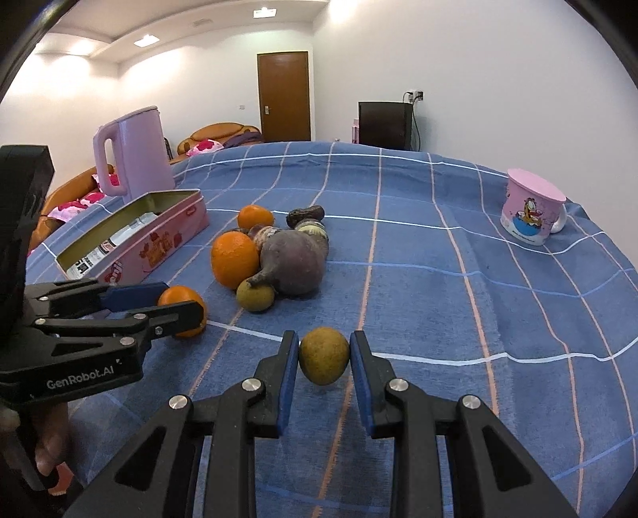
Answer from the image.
If x were measured leftward from the right edge, which of the lilac kettle and the image centre would have the higher x, the centre or the object?
=> the object
If this photo were rotated 90 degrees counterclockwise, would the small yellow-green round fruit located at (255,299) be above or below the lilac kettle?
=> above
Were the photo printed and hung upside down on a wall, which of the lilac kettle or the small yellow-green round fruit located at (255,299) would be seen nearer the ceiling?
=> the small yellow-green round fruit
